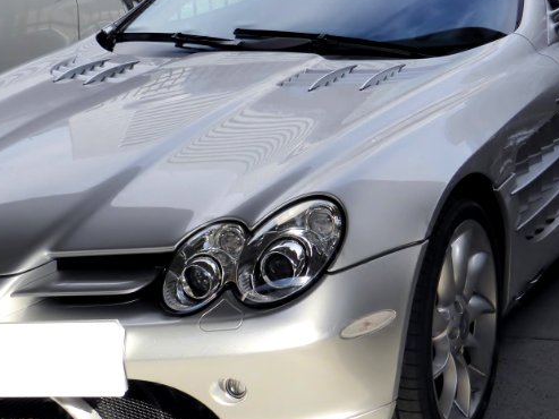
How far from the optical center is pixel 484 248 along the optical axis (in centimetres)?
352

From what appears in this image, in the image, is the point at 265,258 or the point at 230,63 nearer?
the point at 265,258

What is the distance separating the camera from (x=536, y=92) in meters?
3.95

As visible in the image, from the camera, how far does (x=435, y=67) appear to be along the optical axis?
3.91 meters

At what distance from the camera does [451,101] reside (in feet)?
11.9

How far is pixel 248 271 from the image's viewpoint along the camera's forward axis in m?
2.97

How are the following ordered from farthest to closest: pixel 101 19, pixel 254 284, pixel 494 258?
pixel 101 19 → pixel 494 258 → pixel 254 284

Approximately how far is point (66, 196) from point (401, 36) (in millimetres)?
1442

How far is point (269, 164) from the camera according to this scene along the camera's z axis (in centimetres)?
321

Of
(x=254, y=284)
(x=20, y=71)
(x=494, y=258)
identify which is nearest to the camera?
(x=254, y=284)

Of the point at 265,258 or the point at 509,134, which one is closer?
the point at 265,258

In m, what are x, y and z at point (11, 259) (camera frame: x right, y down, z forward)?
(-0.62, 0.12, 3.05)

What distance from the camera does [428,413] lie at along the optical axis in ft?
10.5

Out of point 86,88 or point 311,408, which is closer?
point 311,408

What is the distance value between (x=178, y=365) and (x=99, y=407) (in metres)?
0.27

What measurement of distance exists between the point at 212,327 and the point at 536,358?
5.10 ft

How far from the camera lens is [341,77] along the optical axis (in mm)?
3876

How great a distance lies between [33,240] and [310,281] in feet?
2.16

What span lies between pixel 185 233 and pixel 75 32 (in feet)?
12.2

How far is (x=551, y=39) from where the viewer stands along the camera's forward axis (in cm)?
429

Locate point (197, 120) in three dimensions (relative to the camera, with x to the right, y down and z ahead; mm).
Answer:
(-219, -239, 3569)

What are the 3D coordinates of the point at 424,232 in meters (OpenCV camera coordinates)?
(0.34, 0.05, 3.13)

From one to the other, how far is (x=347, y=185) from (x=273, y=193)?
6.9 inches
